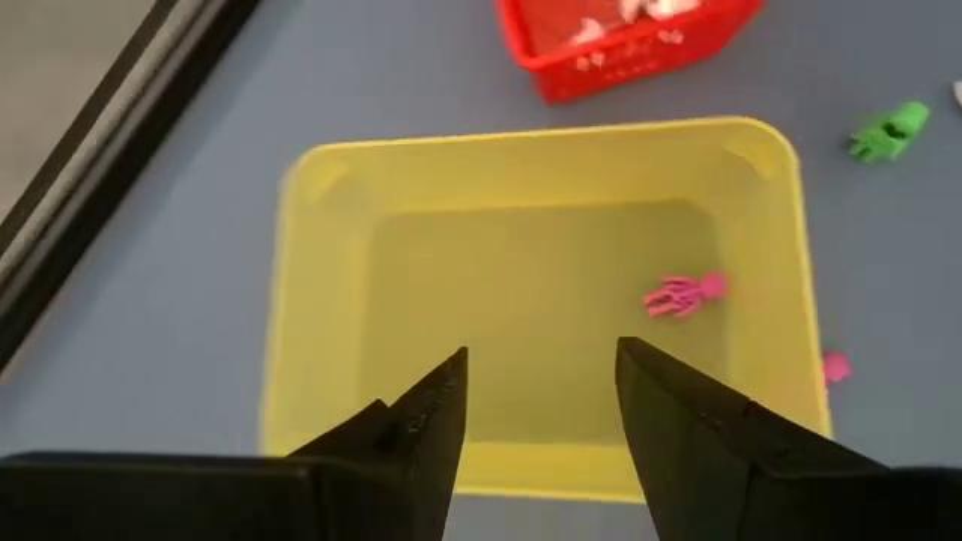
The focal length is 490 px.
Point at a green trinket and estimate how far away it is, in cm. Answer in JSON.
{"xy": [889, 132], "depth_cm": 19.9}
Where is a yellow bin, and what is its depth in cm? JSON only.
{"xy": [541, 286], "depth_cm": 23.2}
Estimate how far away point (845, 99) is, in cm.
22.6
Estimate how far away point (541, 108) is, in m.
0.250
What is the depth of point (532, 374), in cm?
22.5
